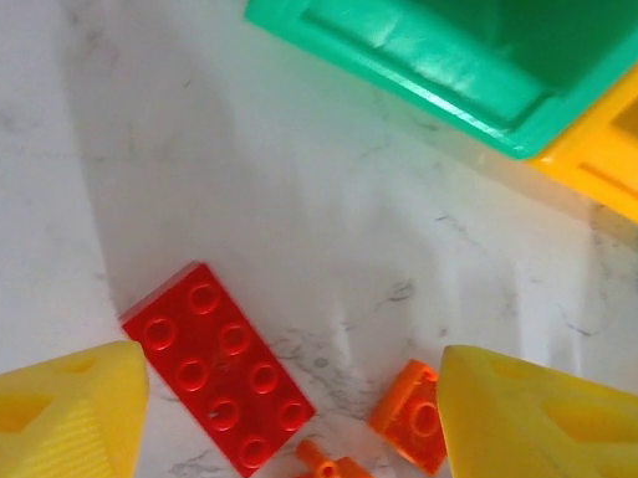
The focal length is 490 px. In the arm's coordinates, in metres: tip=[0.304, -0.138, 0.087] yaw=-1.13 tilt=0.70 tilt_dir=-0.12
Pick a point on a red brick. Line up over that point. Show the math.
Red brick: at (218, 365)
Going straight down, the gripper lands at: (216, 323)
Error right in the image ≈ 0.001 m
Error up in the image ≈ -0.013 m
Image right, in the arm's axes = (cos(yaw), sin(yaw)) = (cos(-1.13), sin(-1.13)) = (0.427, -0.904)
Image up, in the arm's axes = (-sin(yaw), cos(yaw)) = (0.904, 0.427)
Move = error right × image right + error up × image up = 0.001 × (0.427, -0.904) + (-0.013) × (0.904, 0.427) = (-0.011, -0.006) m
New position = tip + move = (0.304, -0.138) + (-0.011, -0.006) = (0.293, -0.144) m
Length of the move = √((-0.011)² + (-0.006)²) = 0.013 m
Lined up already (within 0.02 m)? 0.013 < 0.02, so yes
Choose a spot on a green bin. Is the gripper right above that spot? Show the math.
Green bin: at (427, 45)
Going straight down, the gripper lands at: (216, 323)
Error right in the image ≈ 0.062 m
Error up in the image ≈ 0.089 m
Image right, in the arm's axes = (cos(yaw), sin(yaw)) = (cos(-1.13), sin(-1.13)) = (0.427, -0.904)
Image up, in the arm's axes = (-sin(yaw), cos(yaw)) = (0.904, 0.427)
Move = error right × image right + error up × image up = 0.062 × (0.427, -0.904) + 0.089 × (0.904, 0.427) = (0.107, -0.018) m
New position = tip + move = (0.304, -0.138) + (0.107, -0.018) = (0.411, -0.156) m
Length of the move = √(0.107² + (-0.018)²) = 0.109 m
Lined up (within 0.02 m)? 0.109 ≥ 0.02, so no
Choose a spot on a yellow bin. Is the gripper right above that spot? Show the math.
Yellow bin: at (626, 158)
Going straight down, the gripper lands at: (216, 323)
Error right in the image ≈ 0.154 m
Error up in the image ≈ 0.059 m
Image right, in the arm's axes = (cos(yaw), sin(yaw)) = (cos(-1.13), sin(-1.13)) = (0.427, -0.904)
Image up, in the arm's axes = (-sin(yaw), cos(yaw)) = (0.904, 0.427)
Move = error right × image right + error up × image up = 0.154 × (0.427, -0.904) + 0.059 × (0.904, 0.427) = (0.119, -0.114) m
New position = tip + move = (0.304, -0.138) + (0.119, -0.114) = (0.423, -0.252) m
Length of the move = √(0.119² + (-0.114)²) = 0.165 m
Lined up (within 0.02 m)? 0.165 ≥ 0.02, so no
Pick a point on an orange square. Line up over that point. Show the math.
Orange square: at (413, 416)
Going straight down, the gripper lands at: (216, 323)
Error right in the image ≈ 0.078 m
Error up in the image ≈ -0.040 m
Image right, in the arm's axes = (cos(yaw), sin(yaw)) = (cos(-1.13), sin(-1.13)) = (0.427, -0.904)
Image up, in the arm's axes = (-sin(yaw), cos(yaw)) = (0.904, 0.427)
Move = error right × image right + error up × image up = 0.078 × (0.427, -0.904) + (-0.040) × (0.904, 0.427) = (-0.003, -0.088) m
New position = tip + move = (0.304, -0.138) + (-0.003, -0.088) = (0.301, -0.226) m
Length of the move = √((-0.003)² + (-0.088)²) = 0.088 m
Lined up already (within 0.02 m)? 0.088 ≥ 0.02, so no
